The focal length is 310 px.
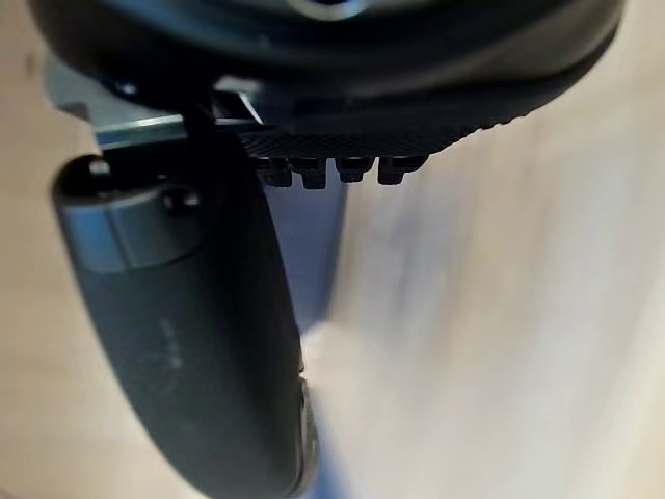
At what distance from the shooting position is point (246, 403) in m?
0.06

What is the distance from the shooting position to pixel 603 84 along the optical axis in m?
0.11

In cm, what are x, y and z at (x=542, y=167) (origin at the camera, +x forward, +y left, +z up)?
(12.3, -8.0, 3.3)

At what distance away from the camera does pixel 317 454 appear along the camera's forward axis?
10.9 centimetres

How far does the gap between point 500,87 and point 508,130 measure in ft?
0.32

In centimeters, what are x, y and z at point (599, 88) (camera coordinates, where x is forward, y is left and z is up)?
(10.8, -9.1, 5.7)

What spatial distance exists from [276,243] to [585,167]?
0.12 m

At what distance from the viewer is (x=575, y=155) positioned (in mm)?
114

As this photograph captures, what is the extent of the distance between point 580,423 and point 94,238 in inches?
6.19

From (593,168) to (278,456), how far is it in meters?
0.13

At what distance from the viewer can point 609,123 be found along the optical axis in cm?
10.6

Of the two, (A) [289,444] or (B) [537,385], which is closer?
(A) [289,444]

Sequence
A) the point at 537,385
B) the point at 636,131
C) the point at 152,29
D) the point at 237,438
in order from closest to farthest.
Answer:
the point at 152,29, the point at 237,438, the point at 636,131, the point at 537,385

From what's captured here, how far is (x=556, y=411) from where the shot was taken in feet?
0.40

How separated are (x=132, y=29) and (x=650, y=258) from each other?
14.2 centimetres

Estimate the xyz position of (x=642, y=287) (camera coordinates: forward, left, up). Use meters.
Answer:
(0.099, -0.098, -0.012)

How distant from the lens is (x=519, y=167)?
130 millimetres

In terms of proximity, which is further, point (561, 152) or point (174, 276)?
point (561, 152)

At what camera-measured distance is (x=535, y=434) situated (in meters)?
0.13

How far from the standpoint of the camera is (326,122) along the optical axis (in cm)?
5.4

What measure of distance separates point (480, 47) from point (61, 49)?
61 mm

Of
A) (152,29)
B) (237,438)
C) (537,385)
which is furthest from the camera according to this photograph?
(537,385)
